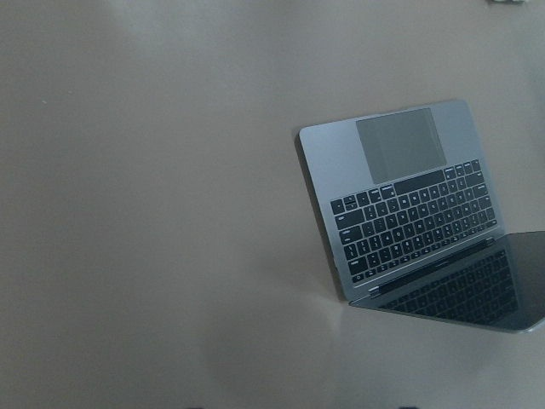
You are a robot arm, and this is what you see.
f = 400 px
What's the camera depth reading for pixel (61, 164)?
Pixel (61, 164) sits about 36.0 centimeters away.
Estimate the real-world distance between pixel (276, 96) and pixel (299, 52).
7.3 centimeters
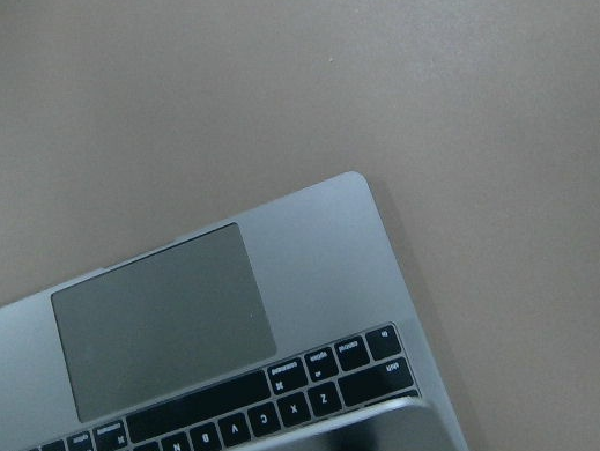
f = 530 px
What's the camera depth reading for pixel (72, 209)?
Pixel (72, 209) sits about 37.4 centimeters away.
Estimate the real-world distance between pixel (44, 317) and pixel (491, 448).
28.8 centimeters
